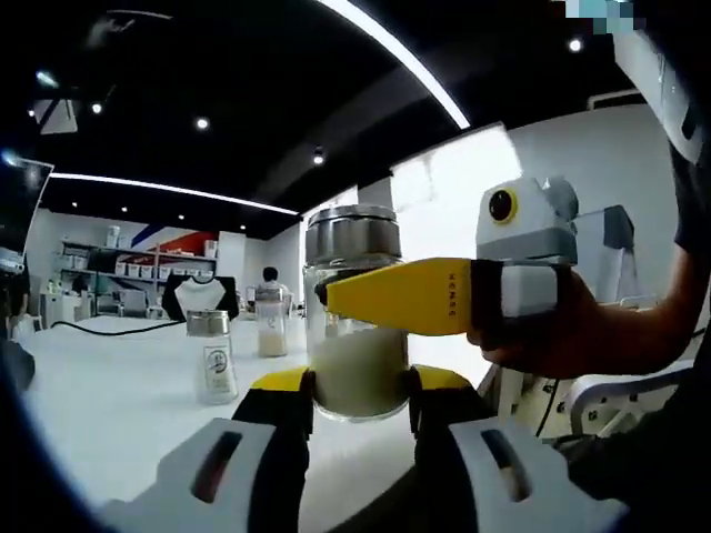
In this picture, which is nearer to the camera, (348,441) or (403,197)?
(348,441)

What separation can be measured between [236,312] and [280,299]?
911mm

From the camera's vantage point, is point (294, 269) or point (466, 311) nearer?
point (466, 311)

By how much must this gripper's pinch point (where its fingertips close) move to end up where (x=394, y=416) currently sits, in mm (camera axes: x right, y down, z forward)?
(28, 70, 32)

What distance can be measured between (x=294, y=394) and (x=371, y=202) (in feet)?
11.015

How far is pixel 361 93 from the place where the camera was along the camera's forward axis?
1993 mm

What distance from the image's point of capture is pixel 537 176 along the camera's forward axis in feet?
5.557

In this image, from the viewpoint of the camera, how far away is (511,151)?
1917 mm

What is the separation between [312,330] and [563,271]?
118 millimetres

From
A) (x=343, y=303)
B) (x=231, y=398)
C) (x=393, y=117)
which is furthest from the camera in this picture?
(x=393, y=117)

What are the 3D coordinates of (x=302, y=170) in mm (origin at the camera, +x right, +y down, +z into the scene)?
(-970, -1523, 3453)

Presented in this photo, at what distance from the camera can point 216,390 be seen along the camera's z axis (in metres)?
0.156

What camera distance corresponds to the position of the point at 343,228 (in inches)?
3.48

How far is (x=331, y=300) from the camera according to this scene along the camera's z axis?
0.068 m

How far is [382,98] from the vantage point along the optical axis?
2060 millimetres

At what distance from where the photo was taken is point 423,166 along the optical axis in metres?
2.747

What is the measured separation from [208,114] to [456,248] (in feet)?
10.915

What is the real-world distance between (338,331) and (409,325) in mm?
33

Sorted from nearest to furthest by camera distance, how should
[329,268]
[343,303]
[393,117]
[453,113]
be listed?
[343,303] → [329,268] → [453,113] → [393,117]

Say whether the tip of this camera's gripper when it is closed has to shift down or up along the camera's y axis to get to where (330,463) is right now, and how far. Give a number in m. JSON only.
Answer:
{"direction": "down", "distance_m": 0.063}

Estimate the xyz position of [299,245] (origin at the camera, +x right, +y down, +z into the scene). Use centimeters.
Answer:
(-127.7, -38.6, 456.0)

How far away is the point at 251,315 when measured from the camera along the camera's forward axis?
2.574 meters

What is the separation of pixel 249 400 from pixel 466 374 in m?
0.243

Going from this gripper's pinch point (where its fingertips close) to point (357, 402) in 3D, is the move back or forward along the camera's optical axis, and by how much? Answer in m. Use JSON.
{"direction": "back", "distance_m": 0.038}

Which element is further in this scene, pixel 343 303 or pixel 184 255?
pixel 184 255

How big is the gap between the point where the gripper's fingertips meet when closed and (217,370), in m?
0.138

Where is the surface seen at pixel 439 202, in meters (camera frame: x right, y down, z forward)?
(0.894, -0.732, 2.568)
